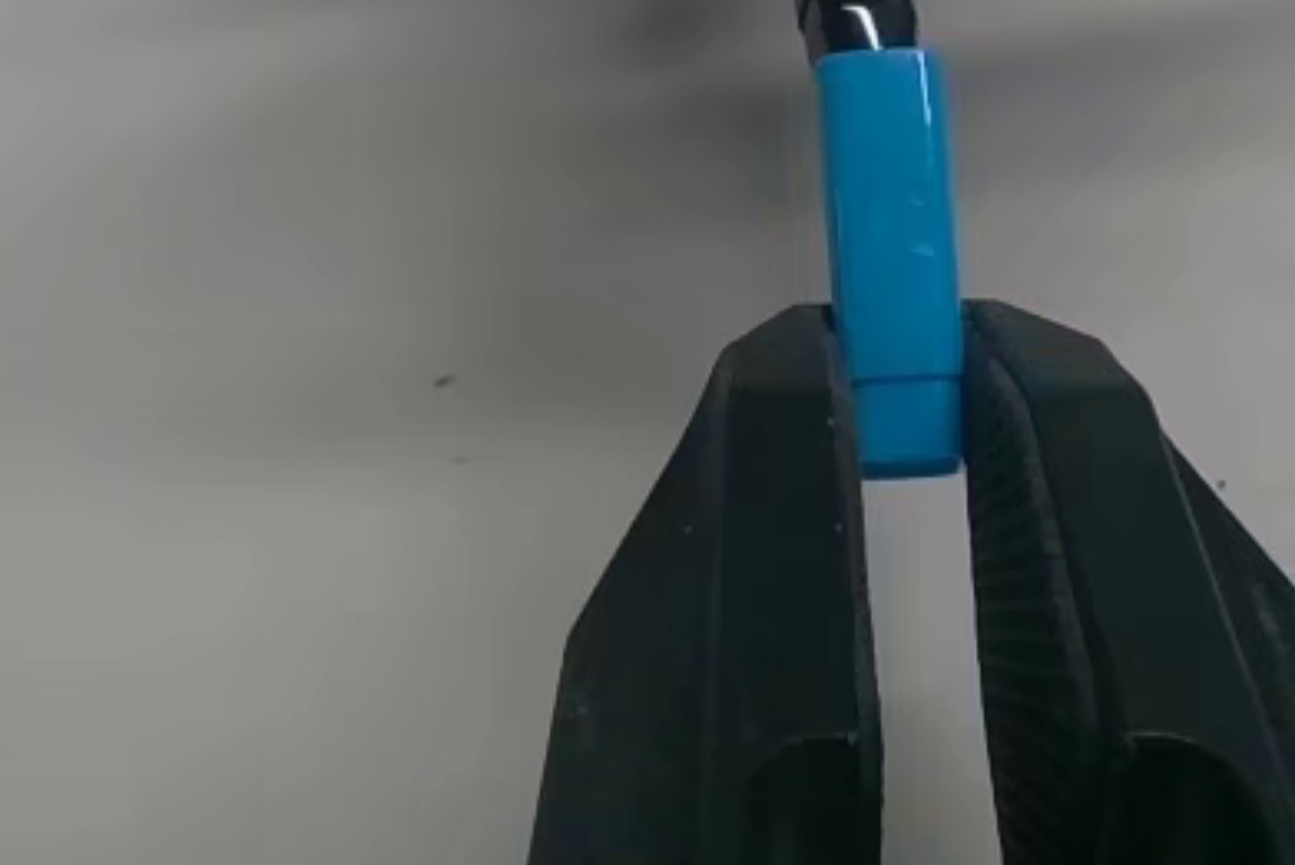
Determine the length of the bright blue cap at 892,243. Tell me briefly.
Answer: Best guess, 1.3 inches.
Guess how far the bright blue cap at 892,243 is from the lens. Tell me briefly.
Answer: Looks like 3.9 inches.
